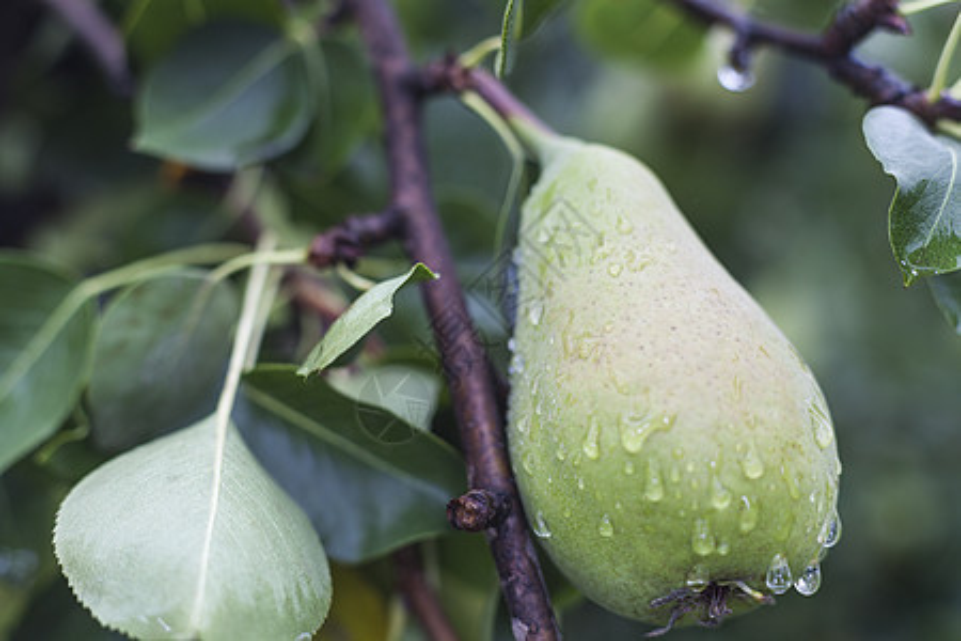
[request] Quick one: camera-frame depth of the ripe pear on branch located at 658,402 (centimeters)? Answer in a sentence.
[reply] The ripe pear on branch located at 658,402 has a depth from the camera of 27.7 centimeters.
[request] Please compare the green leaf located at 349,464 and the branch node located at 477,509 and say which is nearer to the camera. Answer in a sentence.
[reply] Between the green leaf located at 349,464 and the branch node located at 477,509, the lens is nearest to the branch node.
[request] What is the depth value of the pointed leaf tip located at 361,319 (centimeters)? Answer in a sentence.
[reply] The depth of the pointed leaf tip located at 361,319 is 28.6 centimeters.
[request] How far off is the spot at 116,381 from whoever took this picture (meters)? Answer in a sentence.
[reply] Relative to the camera, the spot at 116,381 sits at a depth of 0.356 meters.
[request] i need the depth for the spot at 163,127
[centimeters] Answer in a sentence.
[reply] Along the camera's viewing axis, the spot at 163,127 is 40.9 centimeters out.
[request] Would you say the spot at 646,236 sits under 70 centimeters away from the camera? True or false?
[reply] True
